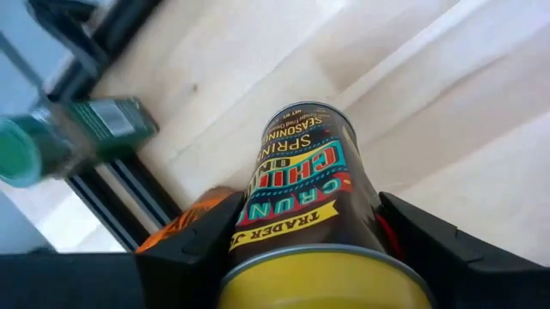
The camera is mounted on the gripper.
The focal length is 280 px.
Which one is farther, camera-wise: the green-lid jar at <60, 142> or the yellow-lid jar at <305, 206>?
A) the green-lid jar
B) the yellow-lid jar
A
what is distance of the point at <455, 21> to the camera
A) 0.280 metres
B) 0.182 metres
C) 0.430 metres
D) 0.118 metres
B
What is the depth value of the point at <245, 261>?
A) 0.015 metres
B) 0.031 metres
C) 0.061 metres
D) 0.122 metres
C
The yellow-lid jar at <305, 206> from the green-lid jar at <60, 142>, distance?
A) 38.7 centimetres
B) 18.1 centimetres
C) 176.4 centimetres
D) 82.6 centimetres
B
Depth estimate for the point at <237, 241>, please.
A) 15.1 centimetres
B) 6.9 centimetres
B
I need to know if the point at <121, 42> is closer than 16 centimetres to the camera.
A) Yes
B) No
B
